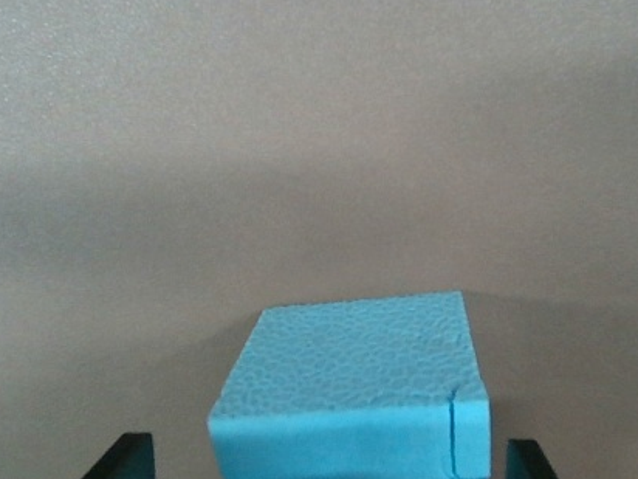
Q: How far into the scene is pixel column 627, row 468, counting from the camera? Answer in centimetres. Write numbers in words.
A: eighteen centimetres
Q: Could you check which is nearer to the camera, pixel column 459, row 206 or the light blue block @ column 347, row 377?
A: the light blue block @ column 347, row 377
Q: what is distance between the light blue block @ column 347, row 377 and pixel column 459, row 206
Answer in centimetres. Write numbers in words.
A: six centimetres
Q: Let me know the depth of pixel column 183, row 341. Answer in centimetres. Write numbers in words.
A: nineteen centimetres
